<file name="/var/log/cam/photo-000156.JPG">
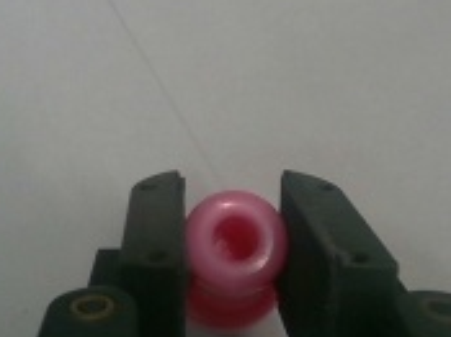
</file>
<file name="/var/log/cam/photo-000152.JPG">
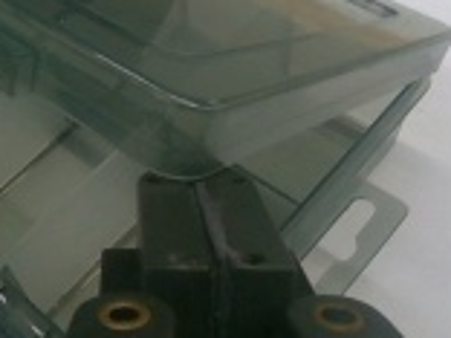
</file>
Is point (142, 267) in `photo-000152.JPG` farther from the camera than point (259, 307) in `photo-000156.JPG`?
no

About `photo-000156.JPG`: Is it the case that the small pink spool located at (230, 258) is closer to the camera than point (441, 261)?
yes

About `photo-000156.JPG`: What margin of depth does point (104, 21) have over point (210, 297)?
0.066 meters

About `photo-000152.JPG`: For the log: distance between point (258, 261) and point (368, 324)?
0.015 meters

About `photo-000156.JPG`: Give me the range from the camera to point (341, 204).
0.092 meters

